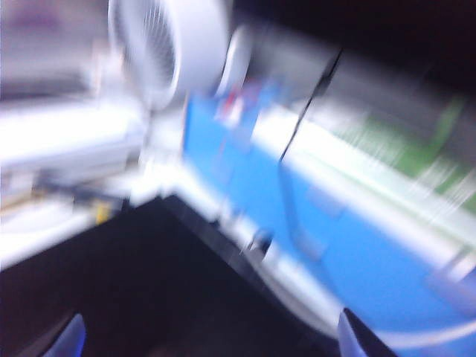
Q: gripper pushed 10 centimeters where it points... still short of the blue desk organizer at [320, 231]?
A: Yep.
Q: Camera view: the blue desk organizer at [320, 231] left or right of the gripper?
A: right
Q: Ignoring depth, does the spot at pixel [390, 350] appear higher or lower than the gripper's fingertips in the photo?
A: Lower.
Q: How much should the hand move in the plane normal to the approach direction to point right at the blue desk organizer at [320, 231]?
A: 8.7 centimeters right; 15.4 centimeters down.
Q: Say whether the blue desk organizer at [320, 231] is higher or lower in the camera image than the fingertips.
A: Higher.
